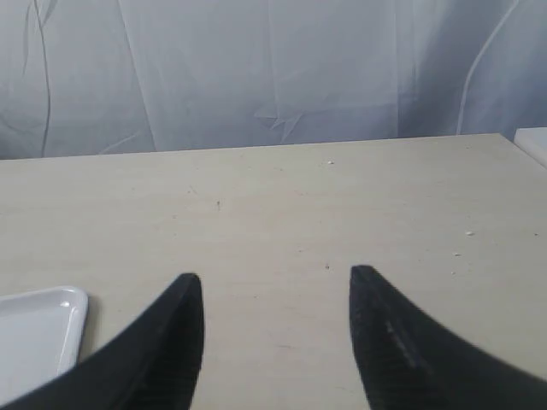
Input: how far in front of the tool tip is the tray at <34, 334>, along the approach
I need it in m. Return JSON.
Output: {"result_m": 0.196}
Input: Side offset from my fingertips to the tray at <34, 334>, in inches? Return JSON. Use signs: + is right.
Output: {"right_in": -7.9}
